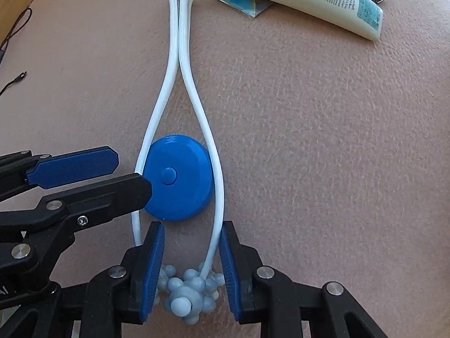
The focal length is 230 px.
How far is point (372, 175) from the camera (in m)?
0.102
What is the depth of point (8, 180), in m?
0.107
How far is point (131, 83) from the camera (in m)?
0.168
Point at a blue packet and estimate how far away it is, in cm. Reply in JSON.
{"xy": [250, 5], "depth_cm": 14.3}
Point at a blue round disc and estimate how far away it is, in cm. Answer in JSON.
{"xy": [177, 169], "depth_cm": 12.6}
